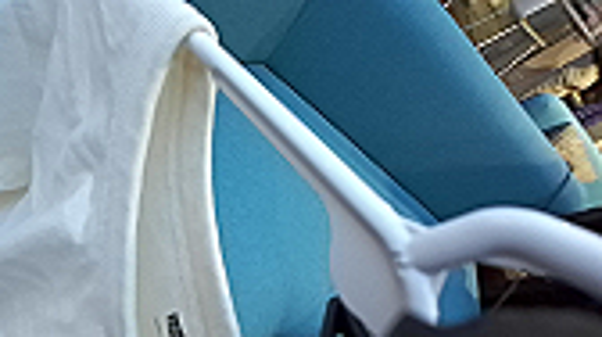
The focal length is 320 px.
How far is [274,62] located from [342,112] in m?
0.21

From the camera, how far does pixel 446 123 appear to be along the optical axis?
793 millimetres

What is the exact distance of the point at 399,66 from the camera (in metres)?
0.72

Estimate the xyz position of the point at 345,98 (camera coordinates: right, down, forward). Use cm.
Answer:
(12.0, -19.3, 78.5)

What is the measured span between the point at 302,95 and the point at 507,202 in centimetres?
67.5

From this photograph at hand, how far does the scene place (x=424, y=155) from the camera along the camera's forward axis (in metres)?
0.86

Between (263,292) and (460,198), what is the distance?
0.70m

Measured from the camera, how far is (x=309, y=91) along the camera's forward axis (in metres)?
0.79

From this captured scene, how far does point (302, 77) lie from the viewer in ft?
2.52

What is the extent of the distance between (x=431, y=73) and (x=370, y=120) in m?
0.17

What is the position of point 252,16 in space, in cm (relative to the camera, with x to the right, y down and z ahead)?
(-8.3, -30.4, 60.4)

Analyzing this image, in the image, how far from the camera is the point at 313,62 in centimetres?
74.2

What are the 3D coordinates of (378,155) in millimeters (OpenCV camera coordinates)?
(222, -59, 876)

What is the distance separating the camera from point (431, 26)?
67.6cm

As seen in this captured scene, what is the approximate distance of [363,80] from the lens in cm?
75.1

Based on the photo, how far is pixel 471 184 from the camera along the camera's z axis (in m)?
0.90

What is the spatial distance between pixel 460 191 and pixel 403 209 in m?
0.19

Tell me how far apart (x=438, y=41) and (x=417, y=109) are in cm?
15.7
